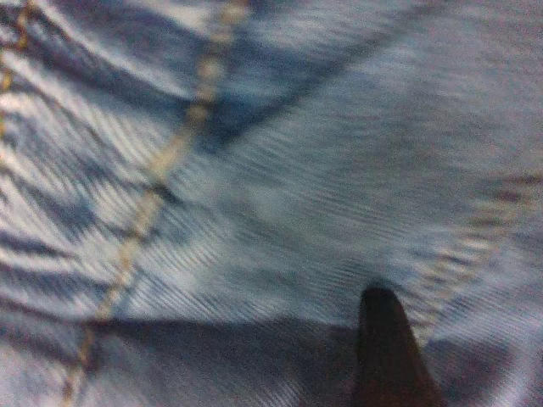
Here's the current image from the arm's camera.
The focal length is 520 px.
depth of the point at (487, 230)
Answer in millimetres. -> 121 millimetres.
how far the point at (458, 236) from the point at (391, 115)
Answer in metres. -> 0.033 metres.
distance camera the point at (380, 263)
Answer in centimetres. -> 12.1 centimetres.
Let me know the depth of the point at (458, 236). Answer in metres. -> 0.121 metres.
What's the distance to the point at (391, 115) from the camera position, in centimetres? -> 11.0 centimetres.
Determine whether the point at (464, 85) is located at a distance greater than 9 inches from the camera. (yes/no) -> No.
